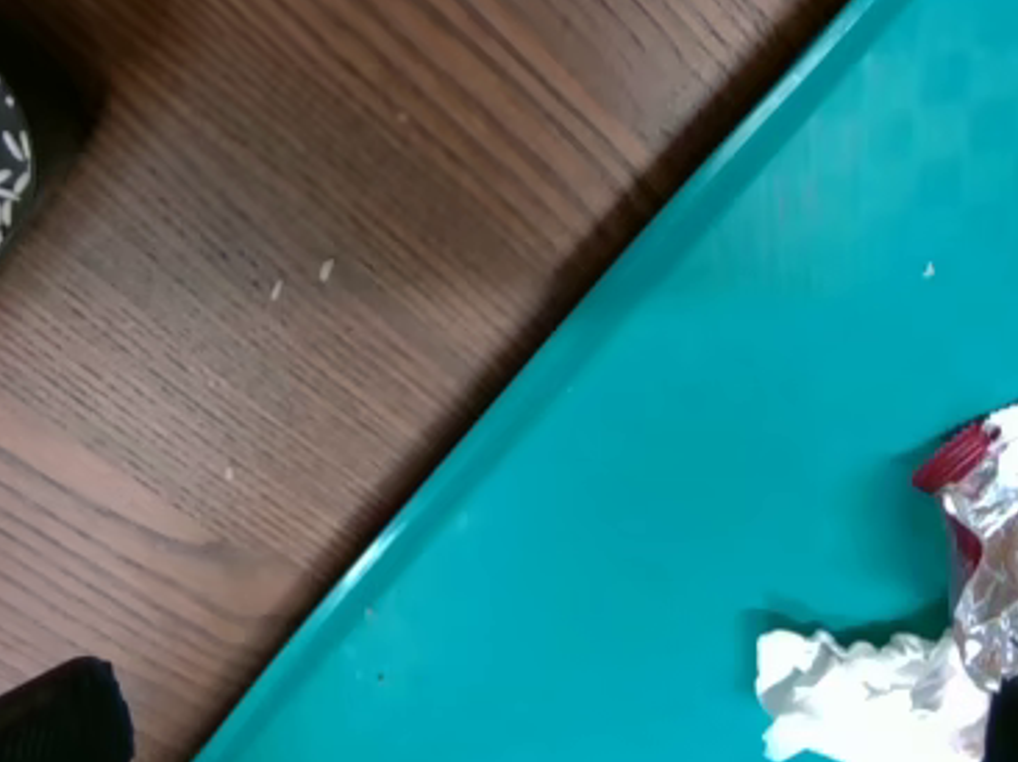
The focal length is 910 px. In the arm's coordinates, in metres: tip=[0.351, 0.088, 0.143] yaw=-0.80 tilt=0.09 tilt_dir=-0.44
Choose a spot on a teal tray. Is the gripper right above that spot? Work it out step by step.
Teal tray: at (496, 724)
Going straight down, the gripper lands at: (511, 277)
Error right in the picture ≈ -0.008 m
Error up in the picture ≈ -0.150 m
Picture right, in the arm's axes = (cos(yaw), sin(yaw)) = (cos(-0.80), sin(-0.80)) = (0.697, -0.717)
Picture up, in the arm's axes = (-sin(yaw), cos(yaw)) = (0.717, 0.697)
Move = error right × picture right + error up × picture up = -0.008 × (0.697, -0.717) + (-0.150) × (0.717, 0.697) = (-0.113, -0.099) m
New position = tip + move = (0.351, 0.088) + (-0.113, -0.099) = (0.238, -0.011) m
Distance to move = √((-0.113)² + (-0.099)²) = 0.150 m
Lined up (within 0.02 m)? 0.150 ≥ 0.02, so no
